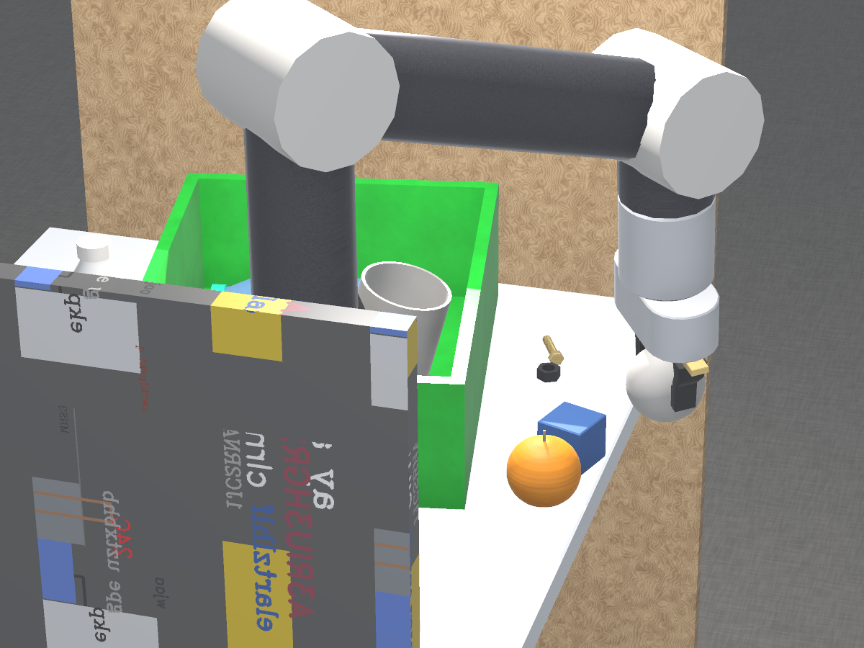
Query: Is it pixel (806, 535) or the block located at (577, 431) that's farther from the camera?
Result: pixel (806, 535)
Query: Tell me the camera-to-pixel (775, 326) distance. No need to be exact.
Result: 13 feet
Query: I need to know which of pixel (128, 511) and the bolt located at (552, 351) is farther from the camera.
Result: the bolt located at (552, 351)
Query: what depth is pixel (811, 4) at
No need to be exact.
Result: 16 feet
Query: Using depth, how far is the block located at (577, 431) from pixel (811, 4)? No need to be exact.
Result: 10 feet
